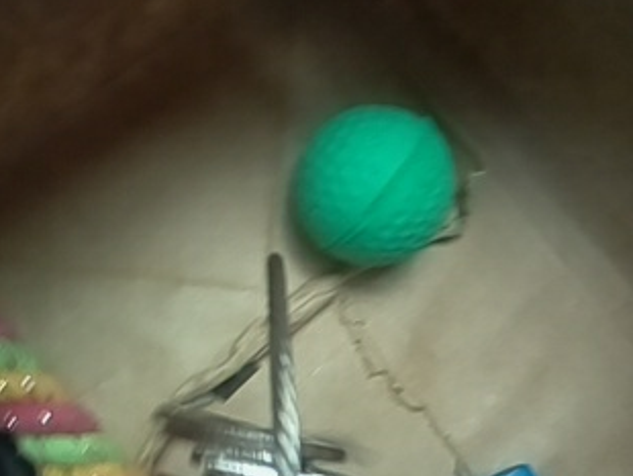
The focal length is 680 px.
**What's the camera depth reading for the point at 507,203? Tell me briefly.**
I'd estimate 8.0 in.

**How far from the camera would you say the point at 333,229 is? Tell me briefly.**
6.5 in or so.

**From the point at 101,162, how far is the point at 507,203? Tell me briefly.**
Straight line: 4.6 in.

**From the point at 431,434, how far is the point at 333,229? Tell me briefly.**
I get 2.6 in.

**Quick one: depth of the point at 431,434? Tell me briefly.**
Its depth is about 7.3 in.

